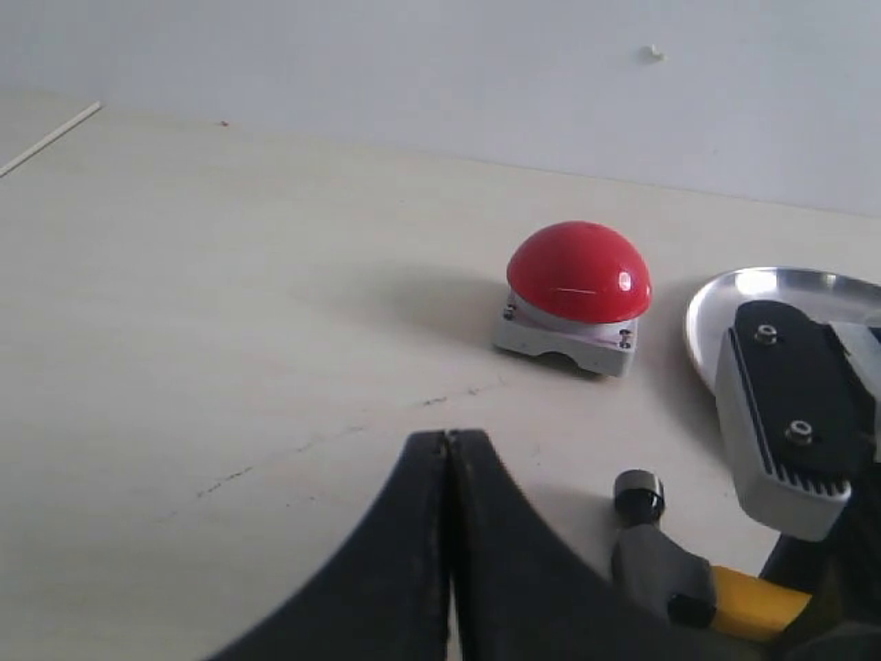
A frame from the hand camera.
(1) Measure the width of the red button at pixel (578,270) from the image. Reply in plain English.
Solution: 3.4 inches
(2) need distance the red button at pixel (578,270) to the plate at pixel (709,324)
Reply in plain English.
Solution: Just about 5.2 inches.
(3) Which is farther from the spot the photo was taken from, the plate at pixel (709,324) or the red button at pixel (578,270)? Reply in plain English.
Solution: The plate lies farther out.
